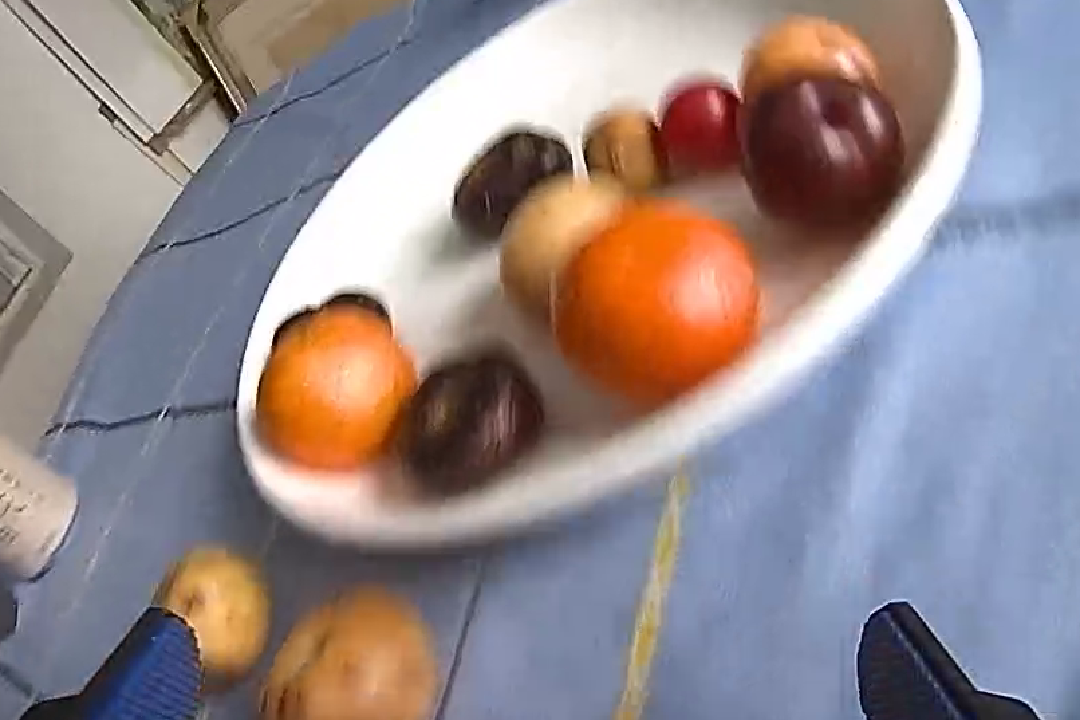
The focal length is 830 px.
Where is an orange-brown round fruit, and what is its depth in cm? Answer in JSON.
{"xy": [657, 306], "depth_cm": 16.6}
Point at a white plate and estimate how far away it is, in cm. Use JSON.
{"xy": [686, 8], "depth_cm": 29.6}
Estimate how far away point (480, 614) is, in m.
0.201
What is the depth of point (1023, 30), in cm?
20.5
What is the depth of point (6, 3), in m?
1.223
